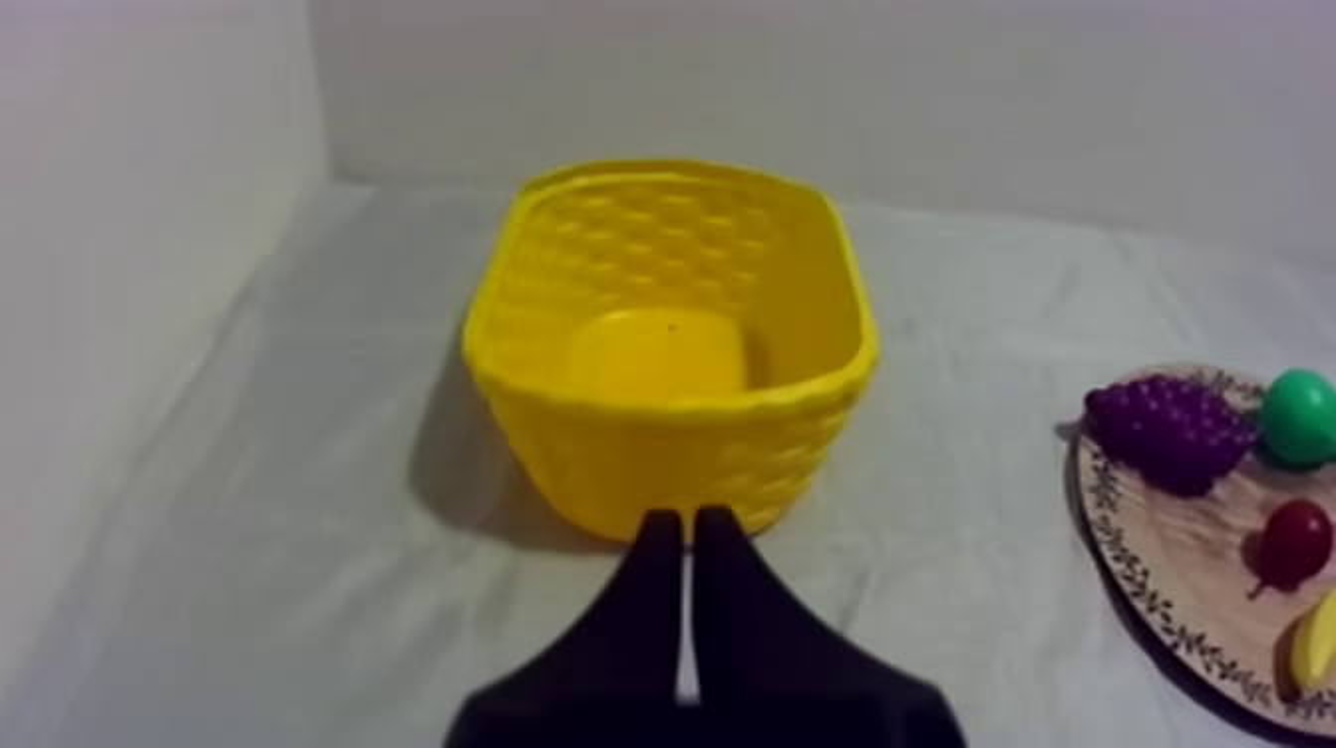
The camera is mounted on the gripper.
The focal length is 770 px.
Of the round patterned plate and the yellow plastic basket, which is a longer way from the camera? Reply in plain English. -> The more distant is the yellow plastic basket.
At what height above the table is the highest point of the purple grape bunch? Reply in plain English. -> It reaches 54 mm.
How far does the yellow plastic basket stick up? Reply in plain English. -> It stands 112 mm high.
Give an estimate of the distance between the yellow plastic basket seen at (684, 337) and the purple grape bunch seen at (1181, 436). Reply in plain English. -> My estimate is 338 mm.
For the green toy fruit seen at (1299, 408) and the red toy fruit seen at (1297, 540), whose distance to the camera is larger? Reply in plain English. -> The green toy fruit is the more distant one.
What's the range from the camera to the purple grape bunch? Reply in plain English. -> 396 mm, roughly.
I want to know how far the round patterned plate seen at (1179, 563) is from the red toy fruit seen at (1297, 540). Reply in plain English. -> About 81 mm.
